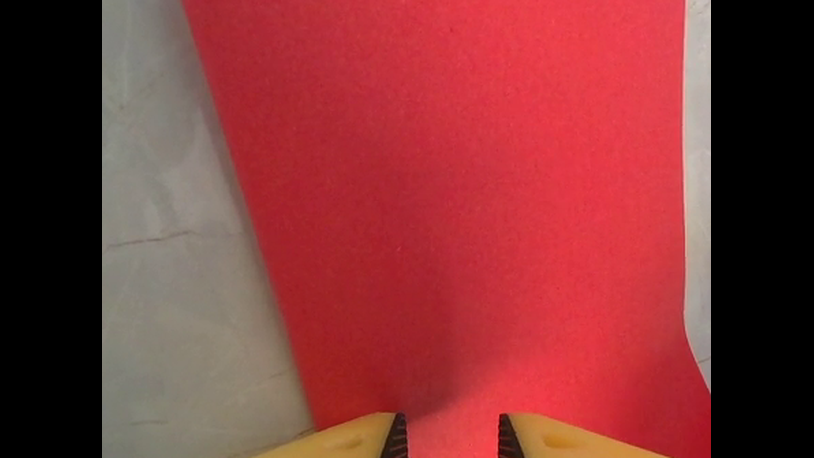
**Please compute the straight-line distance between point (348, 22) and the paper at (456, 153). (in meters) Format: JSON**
{"value_m": 0.027}

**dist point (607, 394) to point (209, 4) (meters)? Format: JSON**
{"value_m": 0.114}

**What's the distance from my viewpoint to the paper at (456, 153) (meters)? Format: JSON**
{"value_m": 0.090}

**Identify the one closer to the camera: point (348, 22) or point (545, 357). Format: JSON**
{"value": "point (348, 22)"}

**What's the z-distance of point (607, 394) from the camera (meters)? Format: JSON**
{"value_m": 0.125}

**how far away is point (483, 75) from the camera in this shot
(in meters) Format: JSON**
{"value_m": 0.089}

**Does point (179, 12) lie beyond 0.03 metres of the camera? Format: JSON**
{"value": true}

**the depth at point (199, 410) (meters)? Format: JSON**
{"value_m": 0.078}

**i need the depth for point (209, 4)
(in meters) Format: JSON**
{"value_m": 0.067}

